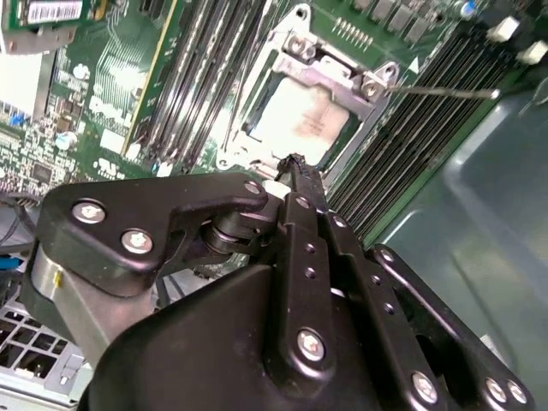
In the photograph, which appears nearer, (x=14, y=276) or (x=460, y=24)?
(x=460, y=24)

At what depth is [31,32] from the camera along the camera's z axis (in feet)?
0.426

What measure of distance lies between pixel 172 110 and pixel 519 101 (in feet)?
0.626

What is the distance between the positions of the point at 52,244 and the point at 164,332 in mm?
31

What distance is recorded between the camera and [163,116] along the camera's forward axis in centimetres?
19.5

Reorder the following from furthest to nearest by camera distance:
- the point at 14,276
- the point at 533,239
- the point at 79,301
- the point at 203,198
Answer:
the point at 14,276 > the point at 533,239 > the point at 203,198 > the point at 79,301

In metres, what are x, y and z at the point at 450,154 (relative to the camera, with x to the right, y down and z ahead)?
(0.110, -0.030, 0.208)

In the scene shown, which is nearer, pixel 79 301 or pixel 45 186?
pixel 79 301

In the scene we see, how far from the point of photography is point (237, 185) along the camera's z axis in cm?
11.4

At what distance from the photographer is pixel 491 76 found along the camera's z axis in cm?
18.1

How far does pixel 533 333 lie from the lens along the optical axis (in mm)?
124

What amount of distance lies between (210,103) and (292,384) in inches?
6.50

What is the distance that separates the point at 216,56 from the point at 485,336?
7.22 inches

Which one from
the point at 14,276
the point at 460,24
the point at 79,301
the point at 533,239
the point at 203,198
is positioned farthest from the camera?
the point at 14,276

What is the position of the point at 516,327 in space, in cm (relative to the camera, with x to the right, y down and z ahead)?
(9.5, 4.8, 13.0)

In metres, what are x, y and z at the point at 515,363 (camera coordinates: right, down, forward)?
(0.090, 0.060, 0.125)

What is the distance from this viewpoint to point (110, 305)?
0.070 metres

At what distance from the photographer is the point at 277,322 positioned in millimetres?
69

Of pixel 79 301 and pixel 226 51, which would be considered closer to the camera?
pixel 79 301

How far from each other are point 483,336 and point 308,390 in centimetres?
11.6

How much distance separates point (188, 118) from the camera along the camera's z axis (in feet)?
0.650

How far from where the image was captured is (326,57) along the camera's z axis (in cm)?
17.3
